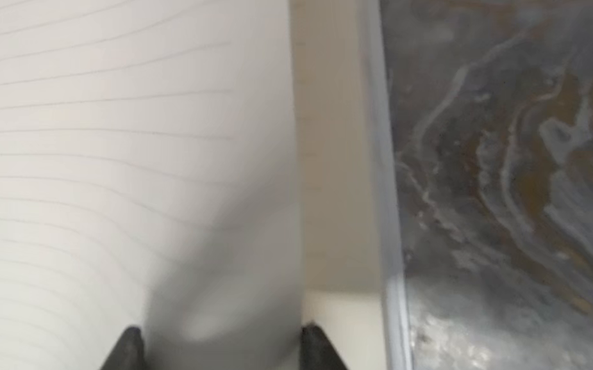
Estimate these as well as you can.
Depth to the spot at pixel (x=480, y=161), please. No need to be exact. 10 cm.
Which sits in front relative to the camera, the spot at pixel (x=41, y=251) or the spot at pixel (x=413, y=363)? The spot at pixel (x=413, y=363).
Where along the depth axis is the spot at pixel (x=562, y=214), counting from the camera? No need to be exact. 10 cm.
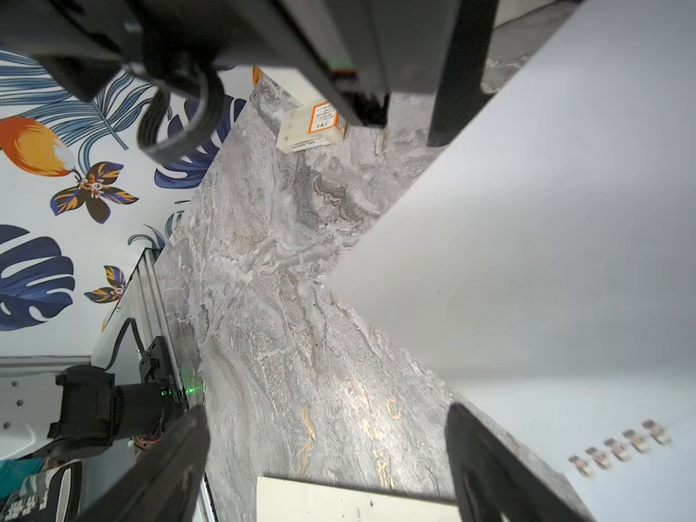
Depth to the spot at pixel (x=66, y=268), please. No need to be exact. 50 cm.
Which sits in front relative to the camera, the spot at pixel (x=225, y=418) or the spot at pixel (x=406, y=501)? The spot at pixel (x=406, y=501).
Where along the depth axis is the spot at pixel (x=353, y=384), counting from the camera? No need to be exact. 26 cm.
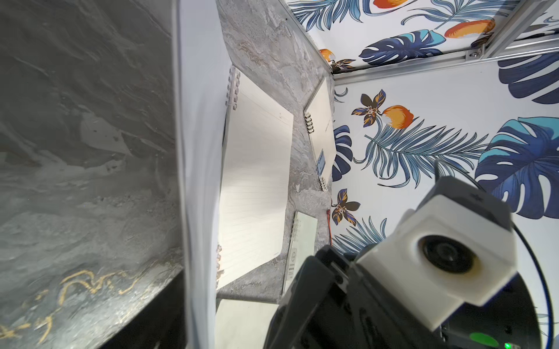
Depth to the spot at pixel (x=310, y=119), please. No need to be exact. 46 cm.
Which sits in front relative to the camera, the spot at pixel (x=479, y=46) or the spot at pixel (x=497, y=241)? The spot at pixel (x=497, y=241).
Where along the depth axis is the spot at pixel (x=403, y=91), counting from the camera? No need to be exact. 64 cm.
